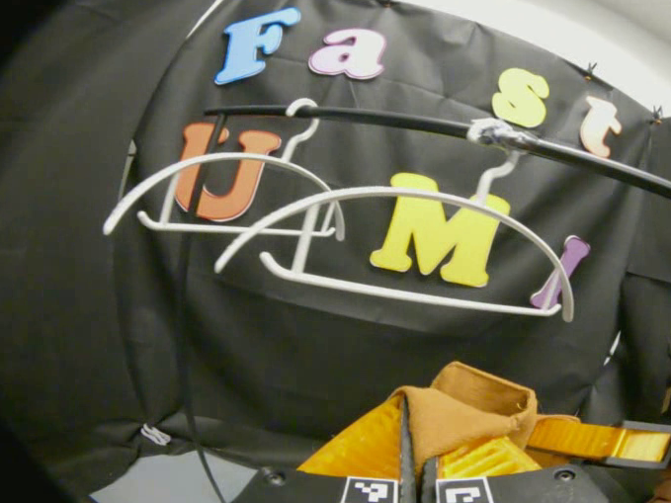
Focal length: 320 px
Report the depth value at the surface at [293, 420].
In camera coordinates, the surface at [293, 420] has a depth of 88.1 cm.
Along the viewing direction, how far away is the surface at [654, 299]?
The camera depth at the surface at [654, 299] is 52.0 cm.
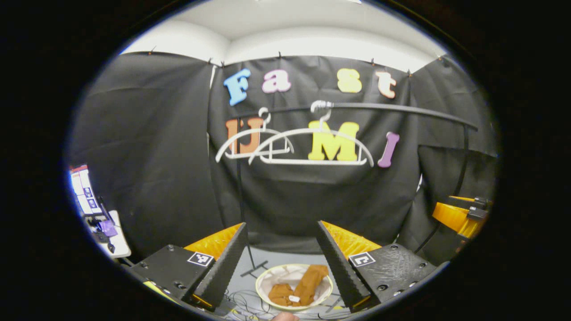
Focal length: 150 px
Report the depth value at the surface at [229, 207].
In camera coordinates, the surface at [229, 207] has a depth of 108.7 cm.
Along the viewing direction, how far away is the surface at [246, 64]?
The camera depth at the surface at [246, 64] is 81.6 cm.
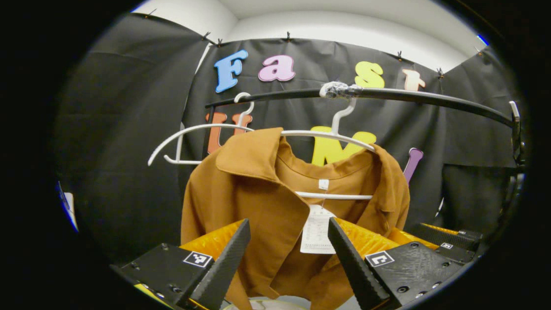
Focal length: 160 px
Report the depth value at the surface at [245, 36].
In camera coordinates, the surface at [245, 36] has a depth of 82.4 cm.
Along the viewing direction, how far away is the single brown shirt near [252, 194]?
The camera depth at the single brown shirt near [252, 194] is 19.1 cm.
